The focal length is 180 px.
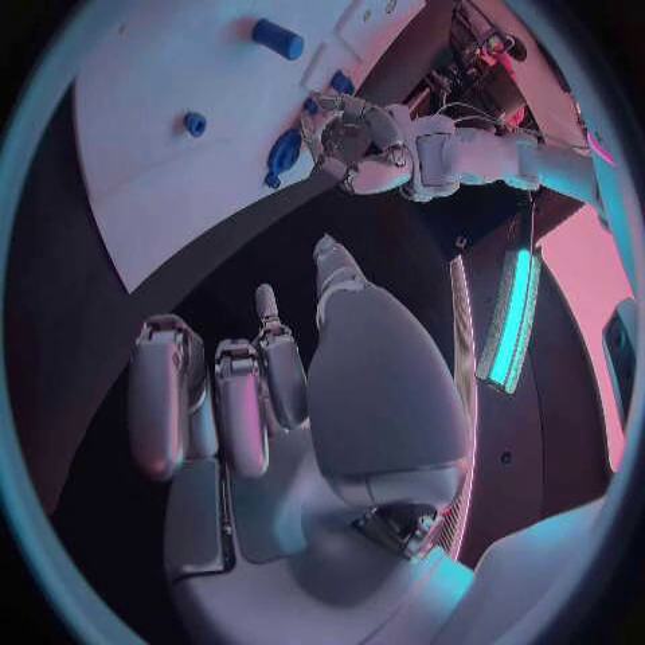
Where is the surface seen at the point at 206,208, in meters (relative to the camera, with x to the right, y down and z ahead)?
(-0.139, -0.113, 0.183)

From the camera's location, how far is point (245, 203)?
0.820ft

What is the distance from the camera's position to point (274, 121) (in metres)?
0.164

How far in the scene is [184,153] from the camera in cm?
10.2

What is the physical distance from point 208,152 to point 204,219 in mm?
84

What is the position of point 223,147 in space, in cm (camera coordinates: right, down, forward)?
(-9.6, -14.3, 13.6)

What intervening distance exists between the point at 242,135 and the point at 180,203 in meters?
0.087

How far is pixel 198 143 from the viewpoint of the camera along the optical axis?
10.6 centimetres

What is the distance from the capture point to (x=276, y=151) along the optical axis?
0.669 feet

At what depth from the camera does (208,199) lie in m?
0.175

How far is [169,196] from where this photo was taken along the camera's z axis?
12.0cm

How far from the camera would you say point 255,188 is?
24.6cm

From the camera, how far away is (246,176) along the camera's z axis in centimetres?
20.4

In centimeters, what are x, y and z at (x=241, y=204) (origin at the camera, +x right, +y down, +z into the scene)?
(-11.9, -14.6, 24.4)
